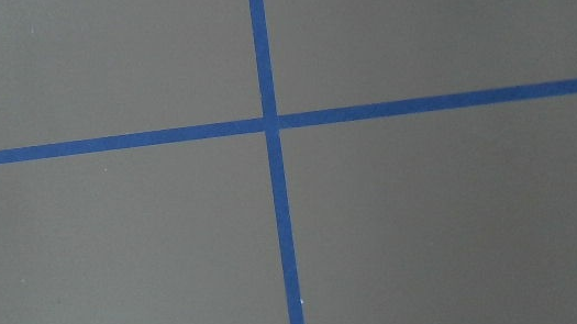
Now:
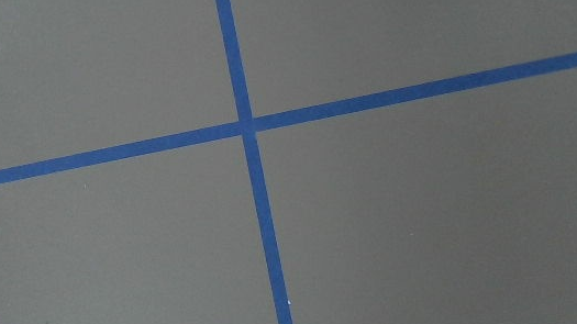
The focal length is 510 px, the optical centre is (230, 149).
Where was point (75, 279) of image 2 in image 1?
[90, 261]
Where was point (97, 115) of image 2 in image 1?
[124, 102]
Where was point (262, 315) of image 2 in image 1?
[272, 312]
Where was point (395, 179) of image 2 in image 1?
[415, 186]
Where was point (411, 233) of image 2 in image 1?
[428, 242]
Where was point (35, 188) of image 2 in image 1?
[58, 169]
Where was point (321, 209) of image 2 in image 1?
[339, 211]
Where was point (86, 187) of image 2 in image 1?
[108, 171]
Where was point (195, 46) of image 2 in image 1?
[225, 40]
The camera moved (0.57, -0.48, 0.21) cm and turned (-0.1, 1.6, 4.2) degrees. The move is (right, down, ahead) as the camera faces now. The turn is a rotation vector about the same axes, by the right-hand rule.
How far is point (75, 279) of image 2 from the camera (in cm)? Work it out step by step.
Match in image 1: (90, 261)
Lens distortion: small
With the camera's turn undone = (90, 261) rotated by (0.1, -1.6, -4.2) degrees = (83, 271)
Parallax in x = 83 − 75 = 8 px, too small to triangulate
Depth ≈ 37.6 cm
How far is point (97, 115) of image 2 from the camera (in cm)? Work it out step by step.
Match in image 1: (124, 102)
Lens distortion: small
With the camera's turn undone = (124, 102) rotated by (0.1, -1.6, -4.2) degrees = (106, 109)
Parallax in x = 106 − 97 = 9 px, too small to triangulate
Depth ≈ 37.0 cm
